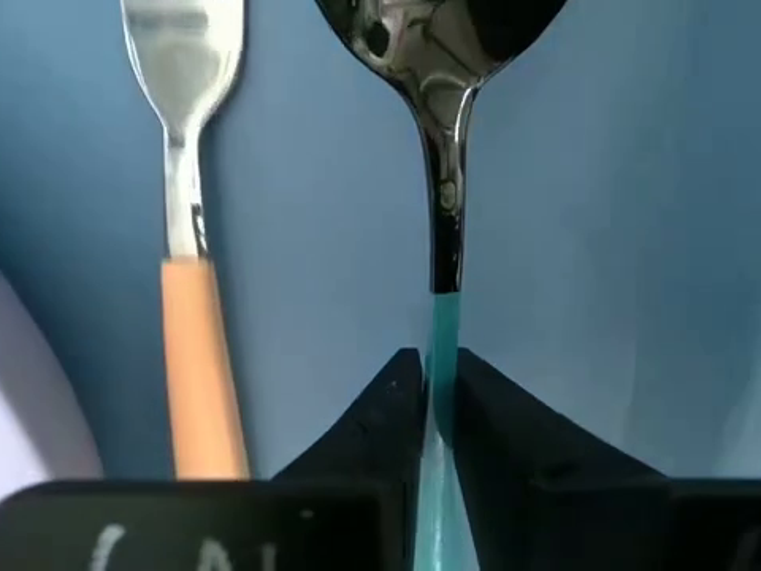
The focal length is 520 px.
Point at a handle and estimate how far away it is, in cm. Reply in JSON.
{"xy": [211, 459], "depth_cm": 12.6}
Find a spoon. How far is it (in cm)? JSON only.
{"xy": [433, 45], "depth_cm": 7.7}
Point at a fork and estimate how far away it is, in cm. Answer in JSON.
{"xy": [183, 32], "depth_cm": 10.4}
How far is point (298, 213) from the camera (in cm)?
11.6
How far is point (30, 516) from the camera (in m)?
0.036
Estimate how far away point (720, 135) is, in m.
0.101
